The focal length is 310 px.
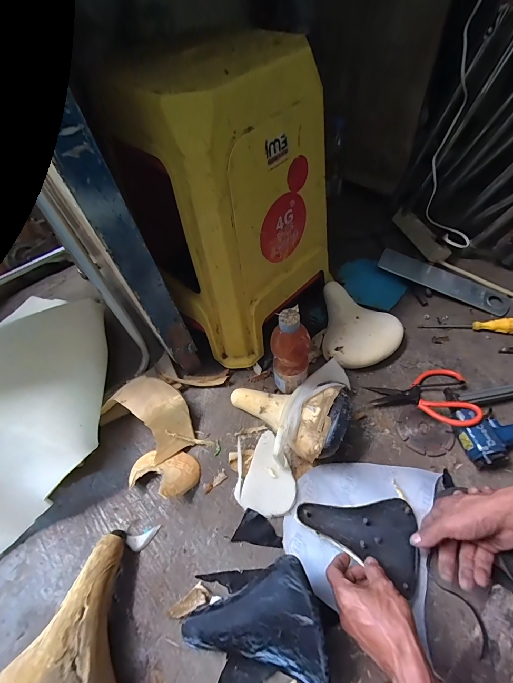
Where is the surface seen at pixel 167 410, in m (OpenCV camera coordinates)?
(-0.166, 0.128, 0.573)

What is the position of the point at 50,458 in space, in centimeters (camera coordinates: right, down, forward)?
(-33.1, 18.7, 49.4)

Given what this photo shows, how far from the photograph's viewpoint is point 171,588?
1.549 feet

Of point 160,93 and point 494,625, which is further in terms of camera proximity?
point 494,625

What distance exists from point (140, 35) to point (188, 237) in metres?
0.493

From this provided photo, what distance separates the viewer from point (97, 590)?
434mm

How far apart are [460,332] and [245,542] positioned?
624mm

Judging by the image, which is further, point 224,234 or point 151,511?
point 151,511

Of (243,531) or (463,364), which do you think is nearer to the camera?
(243,531)

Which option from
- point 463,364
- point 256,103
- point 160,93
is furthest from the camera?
point 463,364

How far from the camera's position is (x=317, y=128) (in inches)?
18.69

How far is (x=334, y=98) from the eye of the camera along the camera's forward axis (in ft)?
2.730

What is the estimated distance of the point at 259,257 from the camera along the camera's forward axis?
529 millimetres

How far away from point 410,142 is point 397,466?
797mm

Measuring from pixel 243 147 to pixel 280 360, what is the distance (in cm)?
31.5

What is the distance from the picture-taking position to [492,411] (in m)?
0.586

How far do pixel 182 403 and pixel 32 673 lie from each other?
380mm

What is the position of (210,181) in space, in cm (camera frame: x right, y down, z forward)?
(-5.9, -20.8, 40.0)

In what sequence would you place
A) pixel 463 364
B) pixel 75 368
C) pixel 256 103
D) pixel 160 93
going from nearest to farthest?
pixel 160 93 → pixel 256 103 → pixel 75 368 → pixel 463 364

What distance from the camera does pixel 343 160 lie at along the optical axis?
88.2 cm

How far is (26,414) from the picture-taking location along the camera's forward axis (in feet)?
1.625

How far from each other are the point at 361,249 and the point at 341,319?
0.326 metres

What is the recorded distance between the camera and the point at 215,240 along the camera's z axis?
46.2cm
